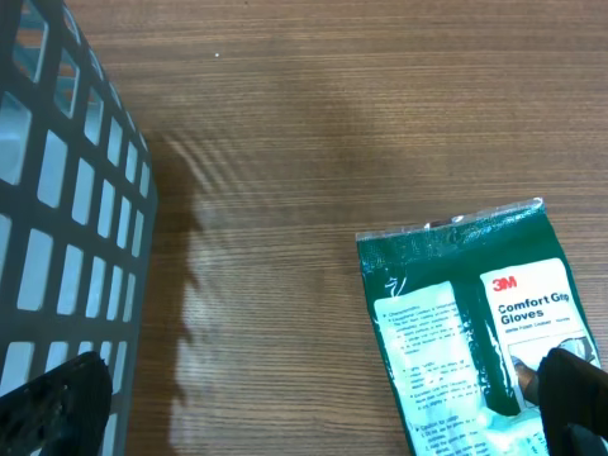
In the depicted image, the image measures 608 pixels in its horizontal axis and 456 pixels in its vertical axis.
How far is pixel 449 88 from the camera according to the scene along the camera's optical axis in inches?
12.34

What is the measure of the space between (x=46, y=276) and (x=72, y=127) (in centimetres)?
5.9

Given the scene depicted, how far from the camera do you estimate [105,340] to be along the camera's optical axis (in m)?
0.210

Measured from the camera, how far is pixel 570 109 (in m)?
0.303

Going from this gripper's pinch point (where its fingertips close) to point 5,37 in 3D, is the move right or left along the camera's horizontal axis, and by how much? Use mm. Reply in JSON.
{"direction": "left", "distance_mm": 95}

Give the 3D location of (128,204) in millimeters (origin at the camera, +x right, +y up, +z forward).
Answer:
(-96, 13, 232)

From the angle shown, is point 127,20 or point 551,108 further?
point 127,20

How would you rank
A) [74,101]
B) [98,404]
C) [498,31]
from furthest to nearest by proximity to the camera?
[498,31] → [74,101] → [98,404]

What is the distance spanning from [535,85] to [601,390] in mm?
307

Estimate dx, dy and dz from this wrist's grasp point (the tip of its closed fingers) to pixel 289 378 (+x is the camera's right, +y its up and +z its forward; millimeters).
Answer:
(-13, -62, 168)

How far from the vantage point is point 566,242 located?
0.903 feet

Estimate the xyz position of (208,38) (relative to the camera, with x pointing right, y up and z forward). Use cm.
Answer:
(-7.7, 15.4, 33.8)

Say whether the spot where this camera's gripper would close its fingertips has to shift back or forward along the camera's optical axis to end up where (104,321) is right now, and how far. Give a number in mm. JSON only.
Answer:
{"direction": "forward", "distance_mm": 112}

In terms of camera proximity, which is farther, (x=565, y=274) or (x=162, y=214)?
(x=162, y=214)

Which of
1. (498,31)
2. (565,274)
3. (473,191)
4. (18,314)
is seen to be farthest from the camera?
(498,31)

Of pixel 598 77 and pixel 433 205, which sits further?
pixel 598 77

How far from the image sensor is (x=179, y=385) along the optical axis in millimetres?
265

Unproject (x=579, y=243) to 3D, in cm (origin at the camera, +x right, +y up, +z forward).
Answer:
(19.2, -1.1, 27.5)

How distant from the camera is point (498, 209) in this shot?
0.284m

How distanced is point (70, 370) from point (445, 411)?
0.218 m

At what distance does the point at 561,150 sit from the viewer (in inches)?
11.59

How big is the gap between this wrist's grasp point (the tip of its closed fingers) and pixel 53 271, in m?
0.118

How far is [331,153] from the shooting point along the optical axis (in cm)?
30.4

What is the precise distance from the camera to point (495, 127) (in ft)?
0.991

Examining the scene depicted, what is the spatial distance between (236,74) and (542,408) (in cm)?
30.9

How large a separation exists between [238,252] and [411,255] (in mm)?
117

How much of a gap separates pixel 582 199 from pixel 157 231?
303mm
